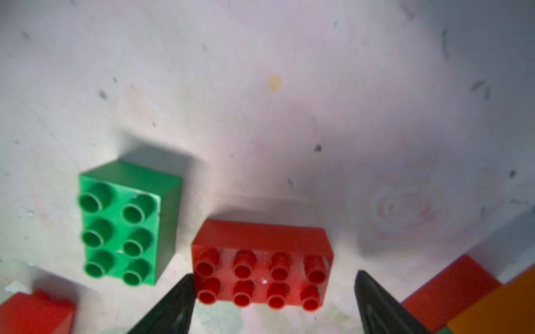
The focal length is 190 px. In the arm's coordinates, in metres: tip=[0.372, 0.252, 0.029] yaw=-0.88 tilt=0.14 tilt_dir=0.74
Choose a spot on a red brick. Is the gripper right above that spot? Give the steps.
Red brick: pixel (262, 269)
Going straight down, the gripper lands at: (271, 280)
Offset right in the picture ≈ -0.005 m
Offset up in the picture ≈ 0.010 m
Picture right, in the arm's axes = (cos(yaw), sin(yaw)) = (cos(-0.88), sin(-0.88)) = (0.637, -0.771)
Picture up, in the arm's axes = (-sin(yaw), cos(yaw)) = (0.771, 0.637)
Move = offset right · picture right + offset up · picture up = -0.005 · (0.637, -0.771) + 0.010 · (0.771, 0.637) = (0.005, 0.010) m
New position = tip + move = (0.372, 0.252) + (0.005, 0.010) = (0.377, 0.262) m
Distance to move = √(0.005² + 0.010²) = 0.011 m
Lined up (within 0.02 m)? 0.011 < 0.02, so yes
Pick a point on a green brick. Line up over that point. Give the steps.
Green brick: pixel (127, 228)
Going straight down, the gripper lands at: (271, 280)
Offset right in the picture ≈ -0.063 m
Offset up in the picture ≈ 0.030 m
Picture right, in the arm's axes = (cos(yaw), sin(yaw)) = (cos(-0.88), sin(-0.88)) = (0.637, -0.771)
Picture up, in the arm's axes = (-sin(yaw), cos(yaw)) = (0.771, 0.637)
Move = offset right · picture right + offset up · picture up = -0.063 · (0.637, -0.771) + 0.030 · (0.771, 0.637) = (-0.017, 0.068) m
New position = tip + move = (0.372, 0.252) + (-0.017, 0.068) = (0.355, 0.320) m
Distance to move = √((-0.017)² + 0.068²) = 0.070 m
Lined up before the move (within 0.02 m)? 0.070 ≥ 0.02, so no
